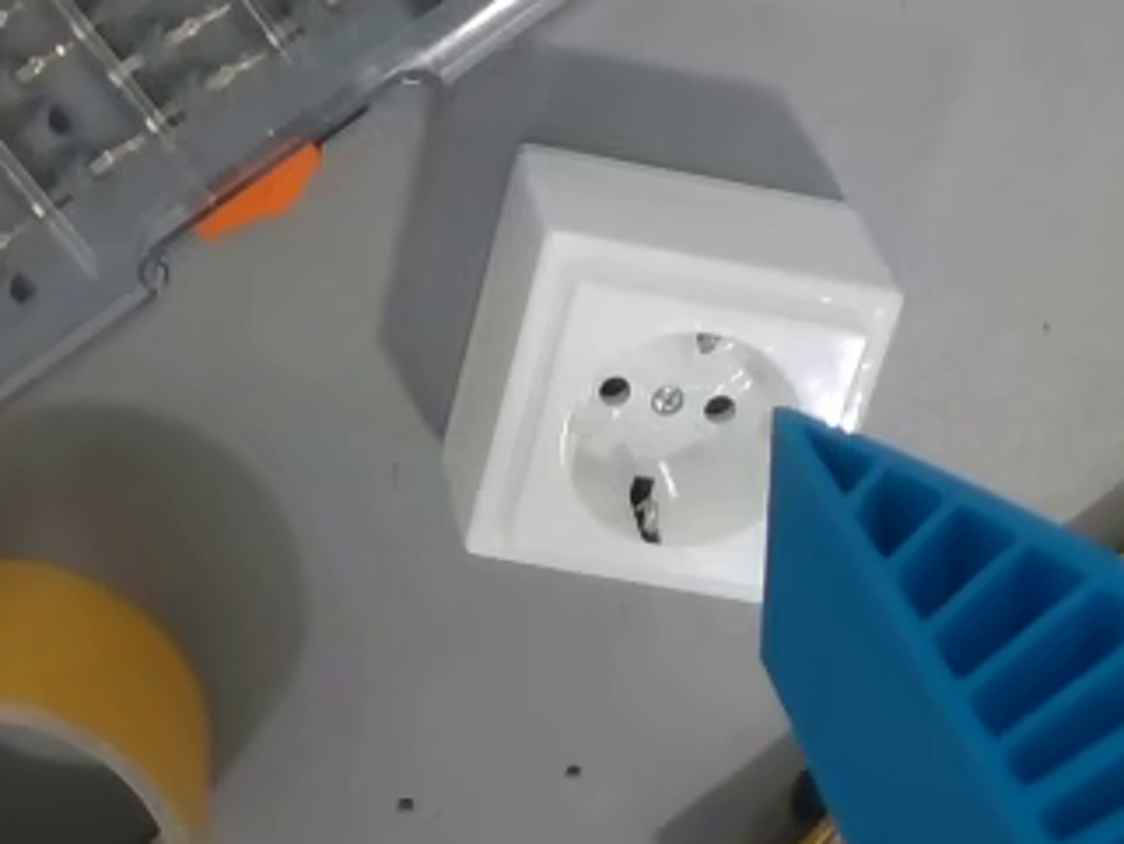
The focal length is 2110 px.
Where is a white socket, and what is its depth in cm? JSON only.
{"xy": [660, 309], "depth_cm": 34.7}
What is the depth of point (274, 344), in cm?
39.9
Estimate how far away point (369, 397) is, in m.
0.41
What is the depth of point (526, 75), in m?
0.38
